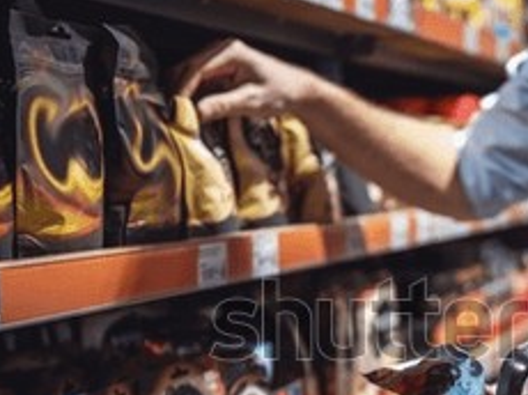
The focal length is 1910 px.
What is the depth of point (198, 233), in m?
1.915
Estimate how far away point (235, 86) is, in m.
2.055
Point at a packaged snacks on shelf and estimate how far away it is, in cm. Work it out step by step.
Location: (56, 138)
Edges: (47, 19), (63, 251)
Span in the image = sqrt((63 - 47)^2 + (251 - 19)^2) = 233 px
Physical span ≈ 20.2 cm
Depth = focal length * physical span / span in the image = 1910 * 20.2 / 233 = 165.6 cm
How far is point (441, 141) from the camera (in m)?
2.142
